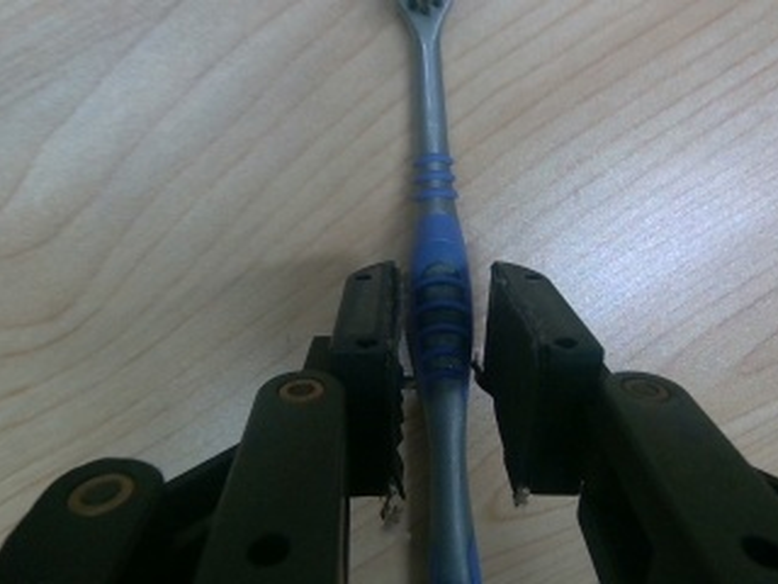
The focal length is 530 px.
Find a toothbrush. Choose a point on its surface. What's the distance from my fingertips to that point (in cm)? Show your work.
Where the fingertips would meet: at (441, 322), depth ~ 11.2 cm
Toothbrush: at (438, 302), depth ~ 9.2 cm
Forward = object depth - fingertip depth = 9.2 - 11.2 = -2.0 cm
Right of the fingertips ~ -0.2 cm
Down from the fingertips ~ -0.5 cm
Total distance = sqrt(forward**2 + right**2 + down**2) = sqrt((-2.0)**2 + (-0.2)**2 + (-0.5)**2) = 2.1 cm
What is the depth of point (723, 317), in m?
0.12
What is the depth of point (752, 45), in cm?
11.2
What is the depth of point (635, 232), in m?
0.12
